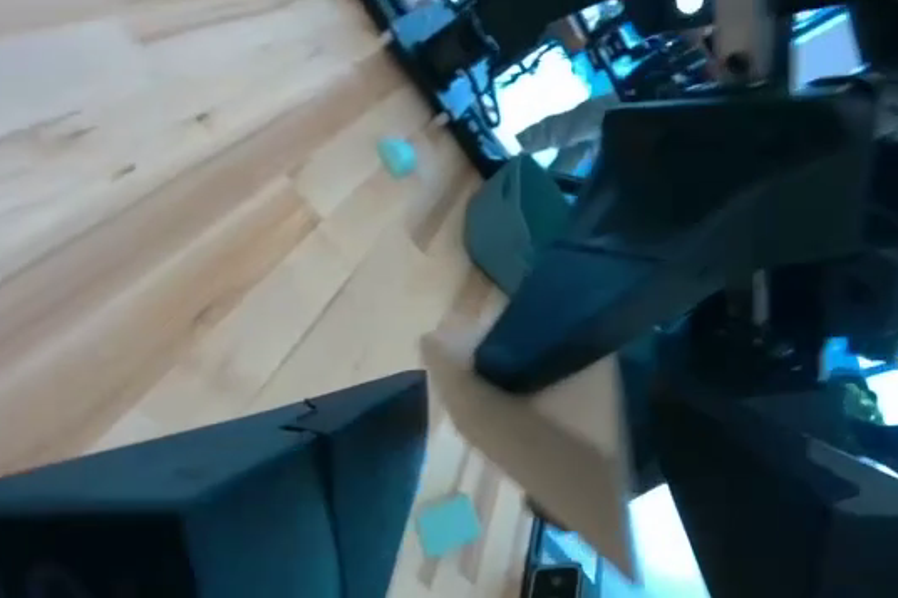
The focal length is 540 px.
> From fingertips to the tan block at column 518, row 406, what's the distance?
16 mm
